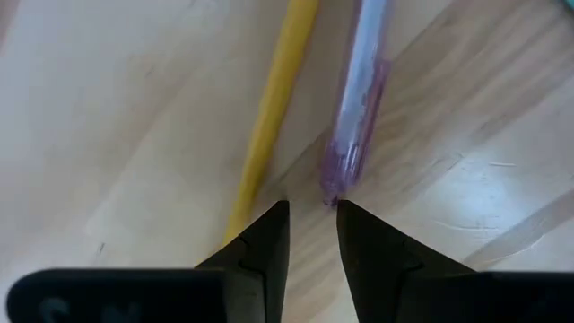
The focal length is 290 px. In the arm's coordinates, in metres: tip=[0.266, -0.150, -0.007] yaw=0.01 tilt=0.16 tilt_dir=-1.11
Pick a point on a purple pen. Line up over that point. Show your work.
Purple pen: pixel (359, 99)
Where the gripper would land: (314, 211)
Gap right in the picture ≈ 0.012 m
Gap up in the picture ≈ 0.044 m
Picture right, in the arm's axes = (cos(yaw), sin(yaw)) = (cos(0.01), sin(0.01)) = (1.000, 0.010)
Picture up, in the arm's axes = (-sin(yaw), cos(yaw)) = (-0.010, 1.000)
Move = gap right × picture right + gap up × picture up = 0.012 × (1.000, 0.010) + 0.044 × (-0.010, 1.000) = (0.012, 0.044) m
New position = tip + move = (0.266, -0.150) + (0.012, 0.044) = (0.278, -0.106) m
Distance to move = √(0.012² + 0.044²) = 0.046 m
Lined up to begin with (within 0.02 m)? 0.046 ≥ 0.02, so no
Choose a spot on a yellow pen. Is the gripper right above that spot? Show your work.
Yellow pen: pixel (273, 117)
Where the gripper would land: (314, 211)
Gap right in the picture ≈ -0.015 m
Gap up in the picture ≈ 0.038 m
Picture right, in the arm's axes = (cos(yaw), sin(yaw)) = (cos(0.01), sin(0.01)) = (1.000, 0.010)
Picture up, in the arm's axes = (-sin(yaw), cos(yaw)) = (-0.010, 1.000)
Move = gap right × picture right + gap up × picture up = -0.015 × (1.000, 0.010) + 0.038 × (-0.010, 1.000) = (-0.015, 0.038) m
New position = tip + move = (0.266, -0.150) + (-0.015, 0.038) = (0.251, -0.112) m
Distance to move = √((-0.015)² + 0.038²) = 0.041 m
Lined up (within 0.02 m)? 0.041 ≥ 0.02, so no
